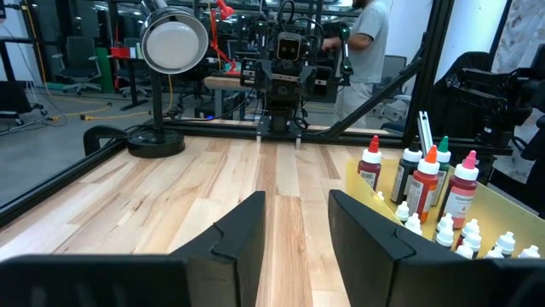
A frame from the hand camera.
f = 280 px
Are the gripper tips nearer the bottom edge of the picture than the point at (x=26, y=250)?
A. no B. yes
A
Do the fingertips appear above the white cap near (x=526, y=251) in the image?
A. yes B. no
A
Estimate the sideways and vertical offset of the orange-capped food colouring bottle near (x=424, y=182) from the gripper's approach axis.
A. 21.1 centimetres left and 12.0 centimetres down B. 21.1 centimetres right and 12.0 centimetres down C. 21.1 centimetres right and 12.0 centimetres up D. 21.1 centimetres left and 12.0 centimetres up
B
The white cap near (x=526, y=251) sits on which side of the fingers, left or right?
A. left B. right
B
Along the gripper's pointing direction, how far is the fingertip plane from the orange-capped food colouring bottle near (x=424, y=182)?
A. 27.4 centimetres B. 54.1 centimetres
A
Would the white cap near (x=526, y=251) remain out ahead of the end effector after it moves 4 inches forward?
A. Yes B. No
A
